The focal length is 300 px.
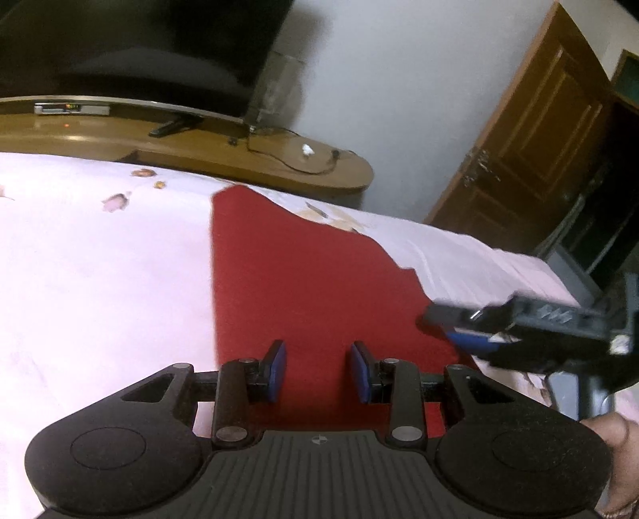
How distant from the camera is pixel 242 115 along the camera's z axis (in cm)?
68.6

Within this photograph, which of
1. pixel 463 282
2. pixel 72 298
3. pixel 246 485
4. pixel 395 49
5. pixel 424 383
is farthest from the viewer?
pixel 395 49

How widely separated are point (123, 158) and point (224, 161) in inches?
9.09

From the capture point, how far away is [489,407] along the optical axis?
0.213 ft

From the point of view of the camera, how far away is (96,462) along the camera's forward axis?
0.040 m

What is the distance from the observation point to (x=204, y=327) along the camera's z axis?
0.725 feet

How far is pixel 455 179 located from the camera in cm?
116.6

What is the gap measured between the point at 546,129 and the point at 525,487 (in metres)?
1.569

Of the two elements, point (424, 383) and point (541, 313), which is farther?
point (541, 313)

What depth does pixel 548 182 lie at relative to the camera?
120.7 cm

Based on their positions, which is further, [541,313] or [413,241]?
[413,241]

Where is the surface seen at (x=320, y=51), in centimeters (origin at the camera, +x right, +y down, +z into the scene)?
(0.0, -74.1, 79.9)

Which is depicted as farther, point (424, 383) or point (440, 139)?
point (440, 139)

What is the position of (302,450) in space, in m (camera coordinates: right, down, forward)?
(-0.004, 0.037, 0.055)

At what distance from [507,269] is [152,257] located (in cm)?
71.5

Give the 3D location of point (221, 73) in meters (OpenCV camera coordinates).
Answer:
(-0.242, -0.494, 0.588)

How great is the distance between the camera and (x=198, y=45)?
1.695 ft

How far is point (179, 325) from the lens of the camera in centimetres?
21.0

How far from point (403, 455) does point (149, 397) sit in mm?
74

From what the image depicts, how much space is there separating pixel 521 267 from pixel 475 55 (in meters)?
0.903

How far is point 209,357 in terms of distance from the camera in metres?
0.205

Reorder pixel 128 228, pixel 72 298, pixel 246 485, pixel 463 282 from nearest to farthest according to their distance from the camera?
pixel 246 485 < pixel 72 298 < pixel 128 228 < pixel 463 282

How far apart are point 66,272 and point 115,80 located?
65.5cm
